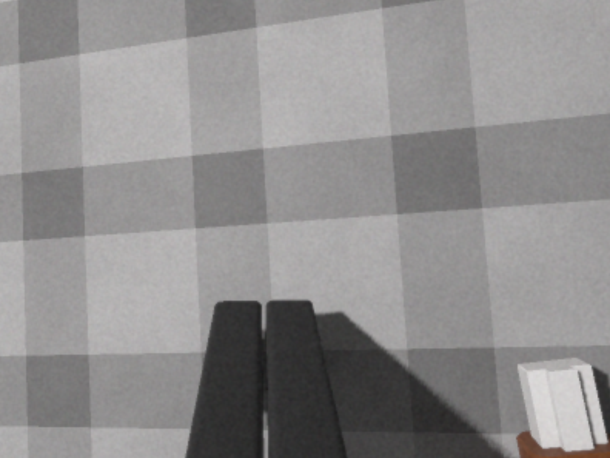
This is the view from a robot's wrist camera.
For this image, determine the depth of the plug at pixel <570, 438>.
A. 97 millimetres
B. 250 millimetres
C. 156 millimetres
D. 400 millimetres
Answer:
A
What is the depth value of the point at <241, 158>?
A. 121 millimetres
B. 31 millimetres
C. 61 millimetres
Answer:
A
Is it more than 300 millimetres from the camera to the point at <6, 105>?
A. Yes
B. No
Answer:
B
How far from the camera would you say the point at <187, 20> is?
A. 1133 millimetres
B. 260 millimetres
C. 125 millimetres
D. 543 millimetres
Answer:
C
How far back from the lens is the point at <241, 48>?
A. 122 millimetres
B. 448 millimetres
C. 234 millimetres
D. 858 millimetres
Answer:
A
Report the depth value at the point at <167, 347>.
A. 360 millimetres
B. 121 millimetres
C. 209 millimetres
Answer:
B
